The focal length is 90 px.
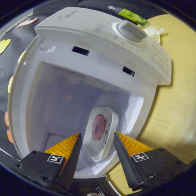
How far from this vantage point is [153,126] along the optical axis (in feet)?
0.47

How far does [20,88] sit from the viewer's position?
0.08 meters

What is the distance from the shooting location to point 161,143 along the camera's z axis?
0.371 ft

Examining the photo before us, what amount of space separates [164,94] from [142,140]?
121 mm

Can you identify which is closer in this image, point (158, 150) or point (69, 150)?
point (158, 150)

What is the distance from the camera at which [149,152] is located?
2.44 inches

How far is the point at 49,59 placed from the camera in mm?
86

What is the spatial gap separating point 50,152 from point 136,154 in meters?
0.09

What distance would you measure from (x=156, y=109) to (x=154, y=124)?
0.04 meters

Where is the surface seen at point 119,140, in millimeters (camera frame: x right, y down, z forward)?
(33, 69, 110)

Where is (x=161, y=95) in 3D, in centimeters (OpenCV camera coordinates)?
(12.8, -0.6, 14.1)

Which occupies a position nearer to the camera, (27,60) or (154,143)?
(27,60)

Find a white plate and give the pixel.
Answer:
(100,141)

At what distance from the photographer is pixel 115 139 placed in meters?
0.12

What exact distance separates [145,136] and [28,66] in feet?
0.83

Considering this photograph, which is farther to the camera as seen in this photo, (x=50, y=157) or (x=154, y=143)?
(x=154, y=143)

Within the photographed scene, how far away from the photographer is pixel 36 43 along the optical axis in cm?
7.1

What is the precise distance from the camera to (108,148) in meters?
0.13
